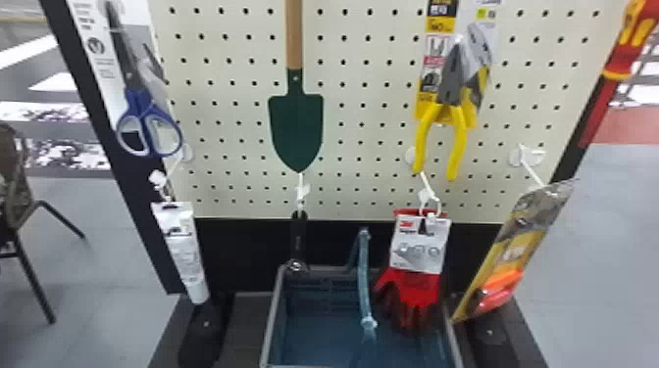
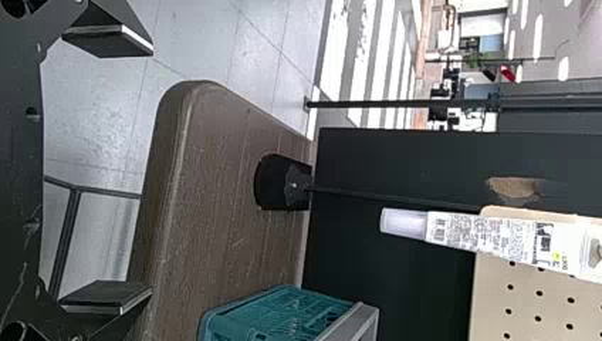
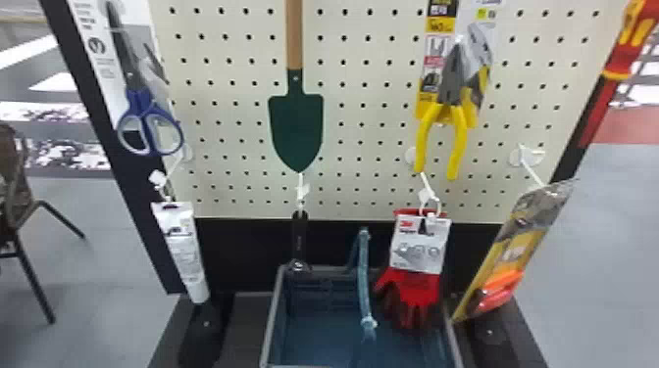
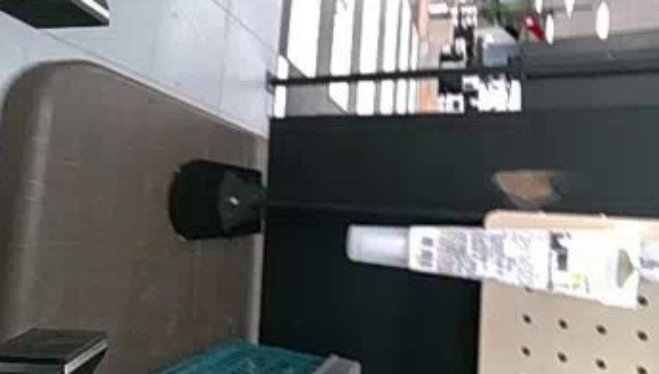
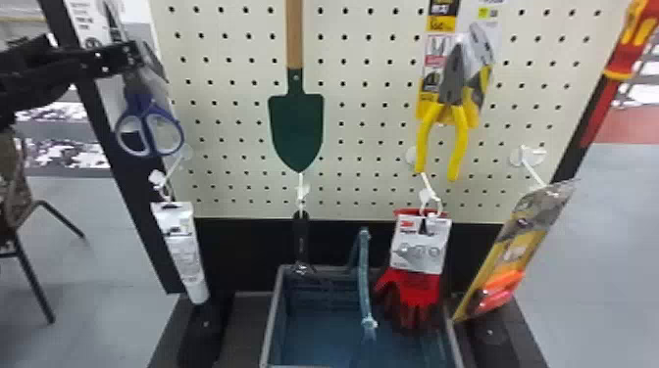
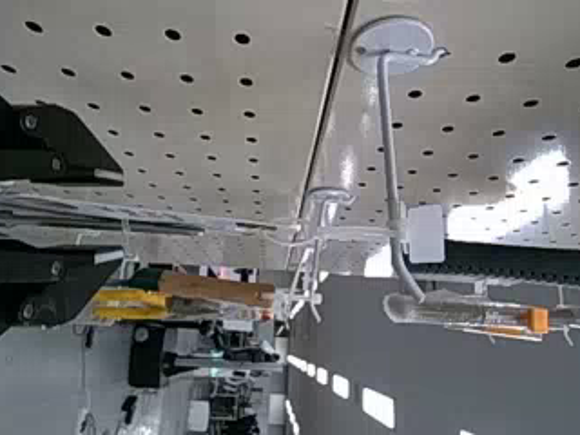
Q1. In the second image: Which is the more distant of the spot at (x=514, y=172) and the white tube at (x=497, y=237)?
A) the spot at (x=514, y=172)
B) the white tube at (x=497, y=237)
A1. A) the spot at (x=514, y=172)

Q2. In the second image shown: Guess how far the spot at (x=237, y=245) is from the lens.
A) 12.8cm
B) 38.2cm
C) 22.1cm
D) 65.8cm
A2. B) 38.2cm

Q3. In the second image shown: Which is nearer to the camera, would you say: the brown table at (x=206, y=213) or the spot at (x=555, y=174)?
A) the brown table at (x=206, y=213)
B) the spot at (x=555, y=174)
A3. A) the brown table at (x=206, y=213)

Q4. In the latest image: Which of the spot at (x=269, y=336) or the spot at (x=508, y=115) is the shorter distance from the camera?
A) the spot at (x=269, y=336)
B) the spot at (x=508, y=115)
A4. B) the spot at (x=508, y=115)

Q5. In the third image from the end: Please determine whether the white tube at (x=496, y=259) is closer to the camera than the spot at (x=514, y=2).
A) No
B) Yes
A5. B) Yes

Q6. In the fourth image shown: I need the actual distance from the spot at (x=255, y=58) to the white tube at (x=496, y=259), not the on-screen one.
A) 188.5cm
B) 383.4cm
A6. A) 188.5cm

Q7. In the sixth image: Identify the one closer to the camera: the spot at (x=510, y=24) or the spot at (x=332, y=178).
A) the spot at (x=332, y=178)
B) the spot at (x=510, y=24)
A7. B) the spot at (x=510, y=24)

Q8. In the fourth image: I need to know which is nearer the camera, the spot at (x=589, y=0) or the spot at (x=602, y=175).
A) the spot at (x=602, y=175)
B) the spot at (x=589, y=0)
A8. A) the spot at (x=602, y=175)

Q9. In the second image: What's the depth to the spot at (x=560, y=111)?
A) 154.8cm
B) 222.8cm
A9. A) 154.8cm

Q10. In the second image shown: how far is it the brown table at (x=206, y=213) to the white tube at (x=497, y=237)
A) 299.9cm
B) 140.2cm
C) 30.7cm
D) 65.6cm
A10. C) 30.7cm

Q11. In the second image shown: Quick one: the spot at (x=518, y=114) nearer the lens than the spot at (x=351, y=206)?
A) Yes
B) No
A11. B) No

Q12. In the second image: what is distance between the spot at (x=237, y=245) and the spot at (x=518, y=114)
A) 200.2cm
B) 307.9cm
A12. A) 200.2cm

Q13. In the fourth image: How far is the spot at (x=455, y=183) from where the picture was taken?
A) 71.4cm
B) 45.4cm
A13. B) 45.4cm

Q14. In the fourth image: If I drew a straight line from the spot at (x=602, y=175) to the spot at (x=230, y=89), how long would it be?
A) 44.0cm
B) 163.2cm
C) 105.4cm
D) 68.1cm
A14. B) 163.2cm

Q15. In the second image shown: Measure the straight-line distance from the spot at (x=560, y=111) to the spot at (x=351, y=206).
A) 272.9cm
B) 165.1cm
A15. B) 165.1cm

